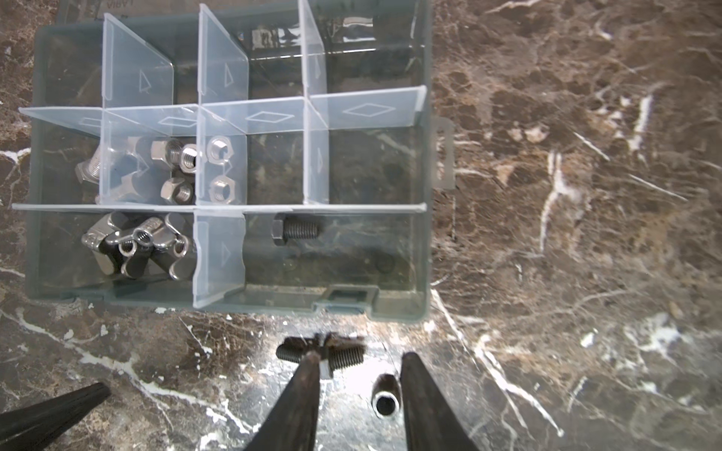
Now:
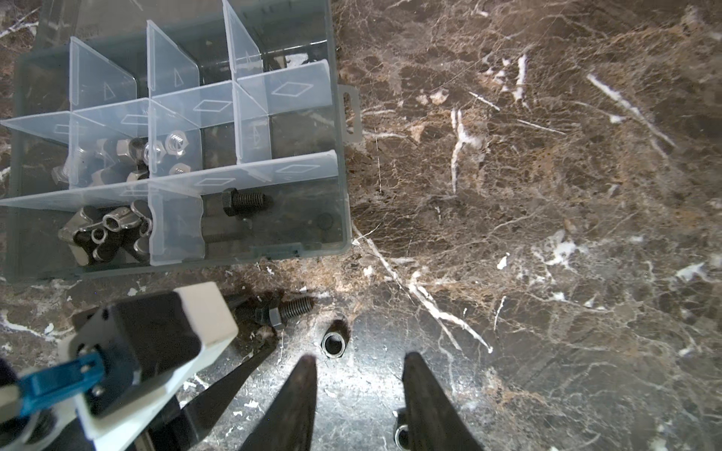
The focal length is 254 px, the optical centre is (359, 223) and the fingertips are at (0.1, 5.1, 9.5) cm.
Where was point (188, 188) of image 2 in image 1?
[234, 211]
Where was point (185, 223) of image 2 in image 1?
[228, 251]
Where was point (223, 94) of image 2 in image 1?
[286, 109]
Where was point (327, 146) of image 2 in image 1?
[396, 178]
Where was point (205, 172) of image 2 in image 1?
[264, 207]
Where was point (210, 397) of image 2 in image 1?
out of view
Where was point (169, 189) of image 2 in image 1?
[215, 215]
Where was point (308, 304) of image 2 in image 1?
[359, 355]
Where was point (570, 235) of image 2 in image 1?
[674, 320]
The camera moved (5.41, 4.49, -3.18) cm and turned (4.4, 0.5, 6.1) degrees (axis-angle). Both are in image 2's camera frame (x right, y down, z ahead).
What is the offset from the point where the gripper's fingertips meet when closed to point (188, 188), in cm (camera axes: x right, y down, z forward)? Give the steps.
Match in image 1: (234, 211)
Lens distortion: small
Without the rotation = (234, 211) rotated by (-4.4, -0.5, -6.1) degrees = (232, 244)
Parallax in y = 244 - 188 = 56 px
Pixels from centre = 244 - 223 = 21 px
Depth = (focal length · move down - pixels from centre · move ahead) / parallax = (254 · 4.49 - 21 · (-3.18)) / 56 = (1140.46 - (-66.78)) / 56 = 1207.24 / 56 = 21.6 cm
Right of the camera ≈ -14.6 cm
Down from the camera ≈ -2.8 cm
Offset = (right, down, depth) - fingertips = (-14.6, -2.8, 21.6) - (0.1, 5.1, 9.5) = (-14.7, -7.9, 12.1) cm
If I closed now, would that point be between the fingertips? no
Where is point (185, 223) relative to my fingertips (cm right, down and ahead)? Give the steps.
Match in image 1: (228, 251)
Lens distortion: small
Without the rotation = (228, 251) rotated by (-4.4, -0.5, -6.1) degrees = (228, 285)
Parallax in y = 285 - 223 = 62 px
Pixels from centre = 285 - 223 = 62 px
Depth = (focal length · move down - pixels from centre · move ahead) / parallax = (254 · 4.49 - 62 · (-3.18)) / 62 = (1140.46 - (-197.16)) / 62 = 1337.62 / 62 = 21.6 cm
Right of the camera = (x - centre x) · depth / focal length = (185 - 359) · 21.6 / 254 = -14.8 cm
Down from the camera = (y - centre y) · depth / focal length = (223 - 223) · 21.6 / 254 = 0.0 cm
Offset = (right, down, depth) - fingertips = (-14.8, 0.0, 21.6) - (0.1, 5.1, 9.5) = (-14.9, -5.1, 12.1) cm
If I closed now, would that point be between the fingertips? no
